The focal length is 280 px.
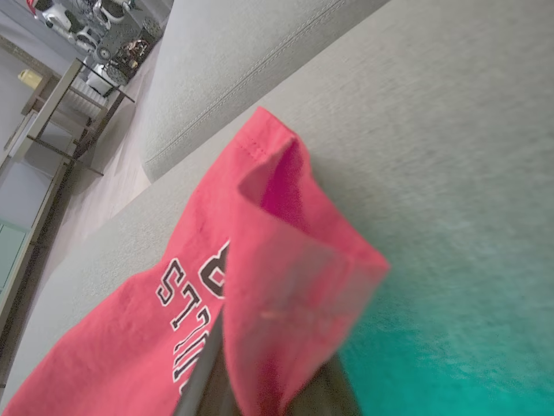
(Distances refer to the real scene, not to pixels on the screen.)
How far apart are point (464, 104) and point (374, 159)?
0.041m

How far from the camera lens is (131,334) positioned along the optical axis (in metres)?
0.142

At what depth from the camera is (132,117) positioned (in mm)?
2077

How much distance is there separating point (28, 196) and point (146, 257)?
240.5cm

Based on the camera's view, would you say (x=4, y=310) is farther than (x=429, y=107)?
Yes

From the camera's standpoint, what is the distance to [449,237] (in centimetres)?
10.0

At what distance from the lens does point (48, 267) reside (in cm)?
178.7

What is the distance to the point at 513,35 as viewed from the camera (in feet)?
0.411

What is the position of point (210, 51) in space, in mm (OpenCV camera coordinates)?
(-100, -235, 444)

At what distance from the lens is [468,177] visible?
10.6 centimetres

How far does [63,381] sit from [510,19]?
0.936 feet

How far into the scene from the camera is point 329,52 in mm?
224

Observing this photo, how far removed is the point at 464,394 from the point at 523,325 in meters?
0.026

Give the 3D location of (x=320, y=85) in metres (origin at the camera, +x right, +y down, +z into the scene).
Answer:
(0.030, -0.083, 0.203)

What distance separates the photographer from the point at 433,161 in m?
0.118

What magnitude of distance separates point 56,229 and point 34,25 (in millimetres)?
2294

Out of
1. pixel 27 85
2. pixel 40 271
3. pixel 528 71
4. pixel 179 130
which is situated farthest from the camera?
pixel 27 85

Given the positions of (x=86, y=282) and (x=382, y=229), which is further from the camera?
(x=86, y=282)

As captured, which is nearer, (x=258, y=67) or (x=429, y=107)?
(x=429, y=107)

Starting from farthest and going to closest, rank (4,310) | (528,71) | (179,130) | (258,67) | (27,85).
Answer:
1. (27,85)
2. (4,310)
3. (179,130)
4. (258,67)
5. (528,71)

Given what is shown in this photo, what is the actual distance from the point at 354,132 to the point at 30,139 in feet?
7.074

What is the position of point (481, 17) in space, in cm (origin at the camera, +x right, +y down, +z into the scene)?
(9.8, -9.2, 14.2)

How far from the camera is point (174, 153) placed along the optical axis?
464 mm
